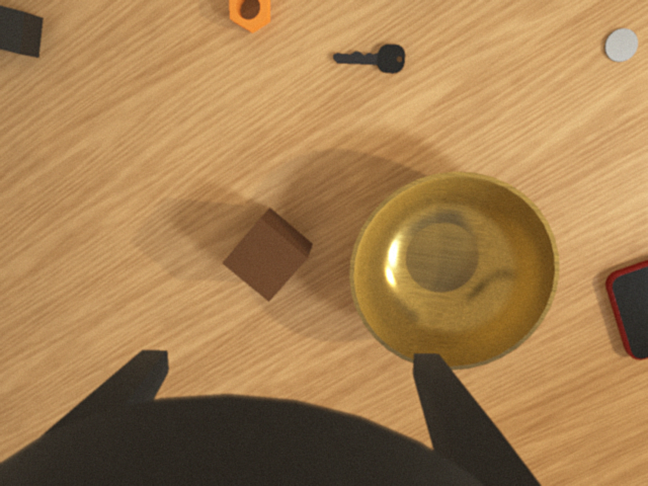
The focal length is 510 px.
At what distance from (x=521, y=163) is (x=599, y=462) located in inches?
10.15

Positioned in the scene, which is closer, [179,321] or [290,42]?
[290,42]

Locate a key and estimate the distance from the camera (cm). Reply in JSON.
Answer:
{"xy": [379, 59], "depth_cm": 35.7}

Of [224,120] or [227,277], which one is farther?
[227,277]

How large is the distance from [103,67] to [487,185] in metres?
0.286

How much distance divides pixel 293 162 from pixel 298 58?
0.241 feet

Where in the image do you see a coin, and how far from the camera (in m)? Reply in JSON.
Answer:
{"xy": [621, 45], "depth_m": 0.347}

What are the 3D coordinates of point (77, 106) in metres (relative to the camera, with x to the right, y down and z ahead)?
(-0.183, -0.101, 0.381)

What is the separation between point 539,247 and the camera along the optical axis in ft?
1.151

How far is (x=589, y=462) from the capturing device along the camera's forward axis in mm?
423

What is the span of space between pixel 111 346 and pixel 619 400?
41.3 cm

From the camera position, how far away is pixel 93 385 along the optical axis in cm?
43.4

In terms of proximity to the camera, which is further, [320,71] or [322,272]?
[322,272]

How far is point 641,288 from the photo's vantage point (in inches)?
14.91

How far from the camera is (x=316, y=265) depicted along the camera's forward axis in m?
0.398

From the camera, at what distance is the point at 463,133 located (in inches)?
14.52

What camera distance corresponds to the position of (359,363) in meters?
0.415

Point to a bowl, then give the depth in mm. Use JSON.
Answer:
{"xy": [455, 269], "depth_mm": 388}

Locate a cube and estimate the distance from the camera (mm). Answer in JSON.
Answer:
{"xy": [268, 254], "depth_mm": 354}

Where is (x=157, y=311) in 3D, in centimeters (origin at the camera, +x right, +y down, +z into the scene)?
(-13.5, 5.5, 41.5)

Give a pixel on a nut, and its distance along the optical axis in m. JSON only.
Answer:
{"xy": [253, 22], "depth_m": 0.347}

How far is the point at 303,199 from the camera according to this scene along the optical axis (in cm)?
38.7
